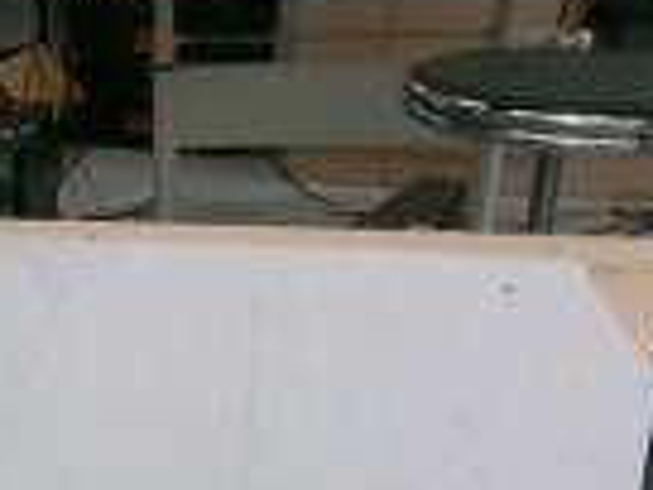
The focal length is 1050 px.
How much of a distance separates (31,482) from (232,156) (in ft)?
9.060

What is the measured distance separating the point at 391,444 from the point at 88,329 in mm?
120

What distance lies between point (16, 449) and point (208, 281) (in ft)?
0.448

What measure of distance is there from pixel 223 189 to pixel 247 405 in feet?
7.949

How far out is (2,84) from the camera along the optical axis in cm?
256.8

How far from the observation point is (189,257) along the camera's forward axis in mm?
424

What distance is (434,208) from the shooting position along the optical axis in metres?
2.437

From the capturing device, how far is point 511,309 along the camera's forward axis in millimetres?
393

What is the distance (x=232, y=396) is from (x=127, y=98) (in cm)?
274.1

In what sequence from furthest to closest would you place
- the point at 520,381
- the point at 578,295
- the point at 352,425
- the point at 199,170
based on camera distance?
the point at 199,170 > the point at 578,295 > the point at 520,381 > the point at 352,425

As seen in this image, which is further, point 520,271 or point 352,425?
point 520,271

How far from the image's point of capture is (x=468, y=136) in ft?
3.599

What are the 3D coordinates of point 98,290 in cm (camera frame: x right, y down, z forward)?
(-8.6, 1.7, 38.8)

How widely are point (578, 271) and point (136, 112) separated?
2.686 metres

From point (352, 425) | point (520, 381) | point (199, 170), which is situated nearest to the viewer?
point (352, 425)

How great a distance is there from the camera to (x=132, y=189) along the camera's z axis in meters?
2.693

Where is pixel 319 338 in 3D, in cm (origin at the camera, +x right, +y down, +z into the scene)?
(-0.4, 3.2, 36.1)

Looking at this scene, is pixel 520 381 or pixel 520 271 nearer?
pixel 520 381

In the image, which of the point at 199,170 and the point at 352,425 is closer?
the point at 352,425

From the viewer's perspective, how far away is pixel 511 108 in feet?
3.520

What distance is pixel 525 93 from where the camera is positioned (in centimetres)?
108.5

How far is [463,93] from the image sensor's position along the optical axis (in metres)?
1.102

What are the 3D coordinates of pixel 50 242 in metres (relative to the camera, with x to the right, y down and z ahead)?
(-0.117, -0.002, 0.431)
